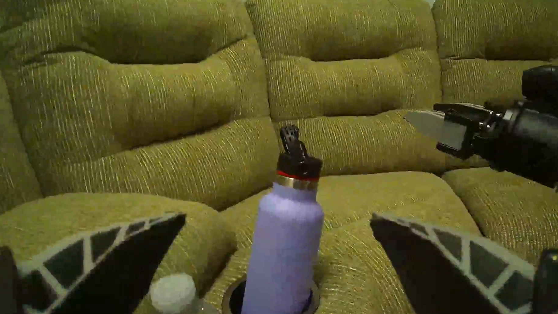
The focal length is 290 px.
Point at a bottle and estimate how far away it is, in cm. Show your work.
Location: (289, 223)
Edges: (256, 223), (320, 234)
Size in the image = sqrt((320 - 256)^2 + (234 - 223)^2) = 65 px
Real size: about 6.9 cm
Distance = focal length * real size / size in the image = 290 * 6.9 / 65 = 30.8 cm
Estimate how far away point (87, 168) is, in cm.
54.6
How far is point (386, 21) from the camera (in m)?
1.042
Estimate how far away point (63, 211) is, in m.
0.356
